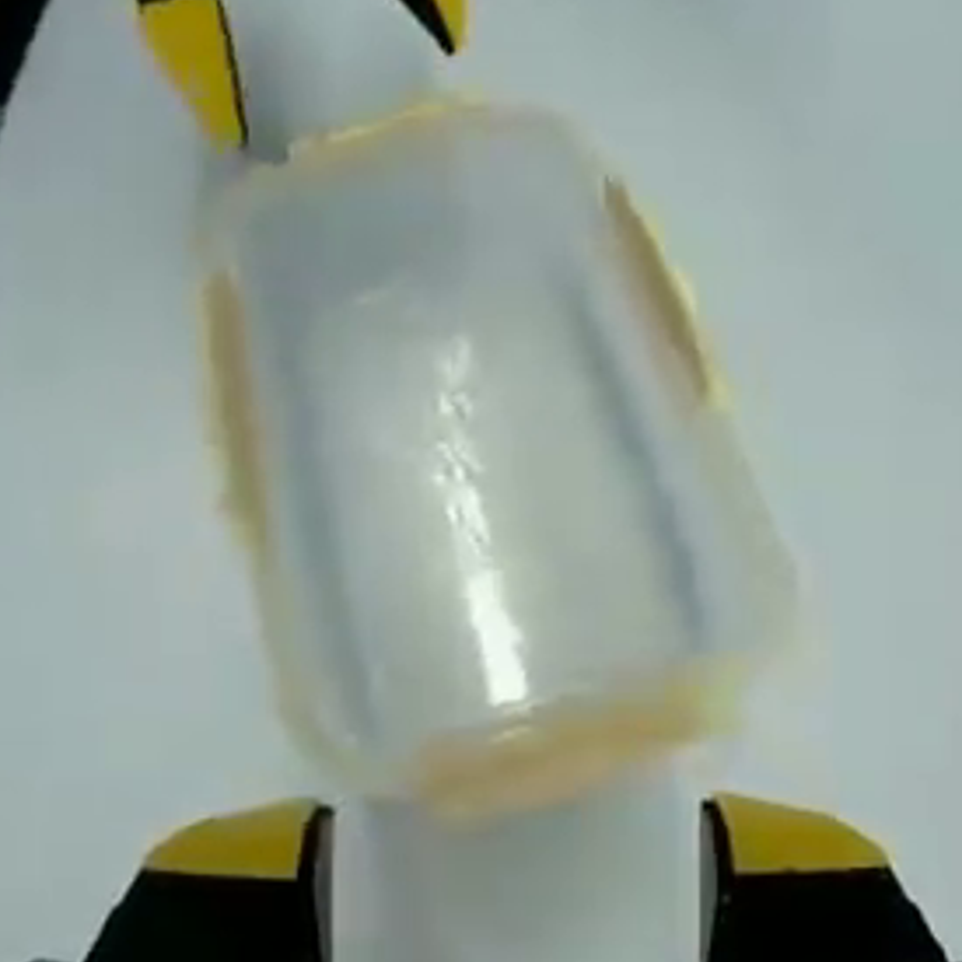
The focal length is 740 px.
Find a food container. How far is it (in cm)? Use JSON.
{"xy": [522, 575], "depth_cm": 22.0}
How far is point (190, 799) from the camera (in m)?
0.191
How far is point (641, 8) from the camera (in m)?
0.344
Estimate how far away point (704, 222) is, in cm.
27.7
